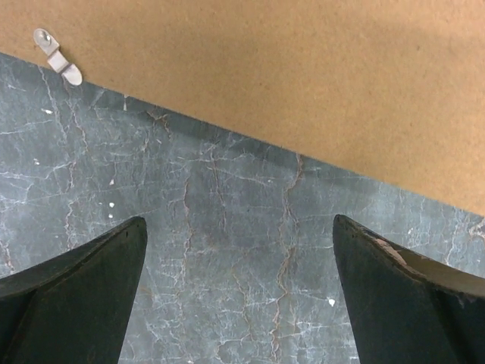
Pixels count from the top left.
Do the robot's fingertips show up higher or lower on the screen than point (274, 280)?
Higher.
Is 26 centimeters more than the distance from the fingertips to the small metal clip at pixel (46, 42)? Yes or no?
Yes.
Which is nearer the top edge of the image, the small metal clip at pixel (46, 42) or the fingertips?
The small metal clip at pixel (46, 42).
